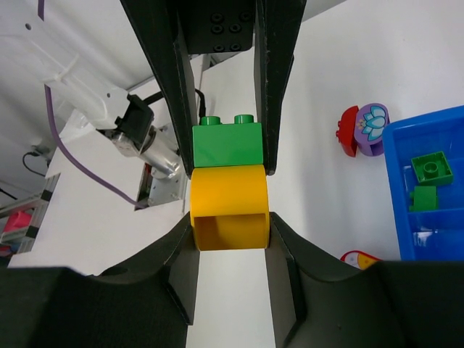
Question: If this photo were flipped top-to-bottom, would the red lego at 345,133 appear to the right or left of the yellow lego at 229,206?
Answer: right

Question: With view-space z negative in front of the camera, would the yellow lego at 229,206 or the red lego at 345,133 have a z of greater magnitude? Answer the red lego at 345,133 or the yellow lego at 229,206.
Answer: the red lego

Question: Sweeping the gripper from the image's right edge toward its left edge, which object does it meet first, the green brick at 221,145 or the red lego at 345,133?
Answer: the red lego

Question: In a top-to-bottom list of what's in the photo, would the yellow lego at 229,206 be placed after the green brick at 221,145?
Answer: yes

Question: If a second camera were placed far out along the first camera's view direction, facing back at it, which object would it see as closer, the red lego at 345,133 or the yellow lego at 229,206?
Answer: the red lego

